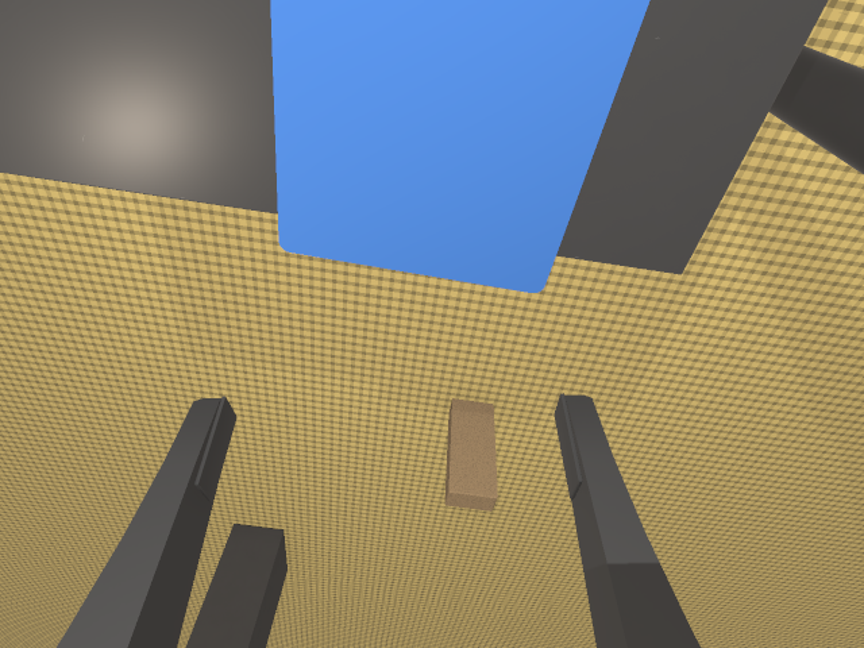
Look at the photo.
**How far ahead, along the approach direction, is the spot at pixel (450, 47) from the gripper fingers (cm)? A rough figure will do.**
Approx. 29 cm

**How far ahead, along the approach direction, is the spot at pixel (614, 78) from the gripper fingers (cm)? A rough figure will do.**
Approx. 28 cm

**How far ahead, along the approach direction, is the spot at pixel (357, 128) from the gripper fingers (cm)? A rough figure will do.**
Approx. 29 cm

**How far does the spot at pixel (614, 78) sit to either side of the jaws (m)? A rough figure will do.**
Right: 0.14 m

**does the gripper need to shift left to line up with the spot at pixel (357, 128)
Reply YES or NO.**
YES

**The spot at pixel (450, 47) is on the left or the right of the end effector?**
Right

